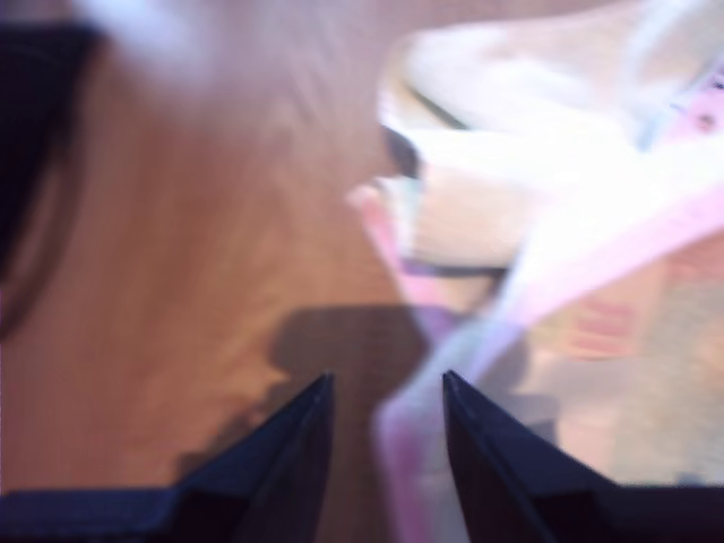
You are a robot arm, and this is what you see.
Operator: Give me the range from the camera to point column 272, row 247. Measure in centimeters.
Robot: approximately 25.1 cm
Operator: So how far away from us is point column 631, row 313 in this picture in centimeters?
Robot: approximately 18.8 cm
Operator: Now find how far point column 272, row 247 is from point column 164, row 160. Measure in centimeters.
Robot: approximately 9.4 cm
